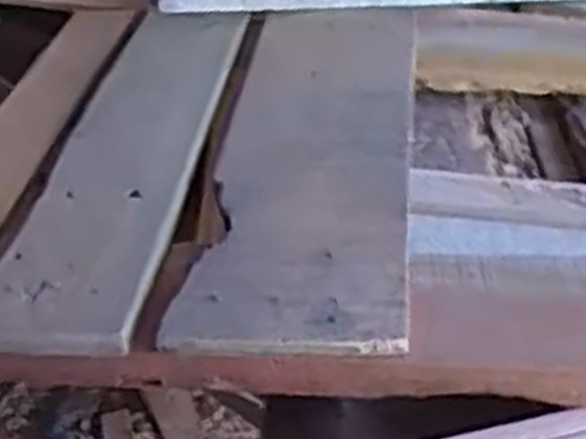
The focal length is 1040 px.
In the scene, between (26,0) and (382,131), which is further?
(26,0)

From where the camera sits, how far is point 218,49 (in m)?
0.872

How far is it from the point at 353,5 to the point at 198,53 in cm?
15.7

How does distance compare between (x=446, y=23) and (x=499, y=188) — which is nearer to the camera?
(x=499, y=188)

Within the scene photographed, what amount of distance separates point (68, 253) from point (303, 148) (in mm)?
183

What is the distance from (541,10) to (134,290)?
1.898 feet

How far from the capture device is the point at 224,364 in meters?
0.529

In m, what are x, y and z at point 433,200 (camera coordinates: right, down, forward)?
(0.094, -0.013, 0.691)

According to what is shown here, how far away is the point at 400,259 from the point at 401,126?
0.168 meters

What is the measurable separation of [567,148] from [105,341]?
18.74 inches

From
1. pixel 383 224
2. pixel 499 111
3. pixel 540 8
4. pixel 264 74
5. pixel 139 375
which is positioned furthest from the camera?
pixel 540 8

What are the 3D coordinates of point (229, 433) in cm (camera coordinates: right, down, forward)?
(-9.0, 30.1, 146.4)

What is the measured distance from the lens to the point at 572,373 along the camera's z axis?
1.682ft

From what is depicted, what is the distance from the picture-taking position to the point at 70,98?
0.781 m

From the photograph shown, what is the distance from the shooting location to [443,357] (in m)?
0.517

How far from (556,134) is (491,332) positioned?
38.9cm

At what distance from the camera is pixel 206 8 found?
2.916 feet

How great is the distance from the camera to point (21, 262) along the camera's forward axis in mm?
580

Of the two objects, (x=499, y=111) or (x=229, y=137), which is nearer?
(x=229, y=137)

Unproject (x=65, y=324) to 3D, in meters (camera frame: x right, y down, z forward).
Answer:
(-0.118, 0.054, 0.539)

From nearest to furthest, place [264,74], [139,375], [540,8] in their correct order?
[139,375], [264,74], [540,8]

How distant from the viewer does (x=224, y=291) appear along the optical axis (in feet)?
1.825

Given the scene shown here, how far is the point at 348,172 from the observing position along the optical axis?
0.660 m
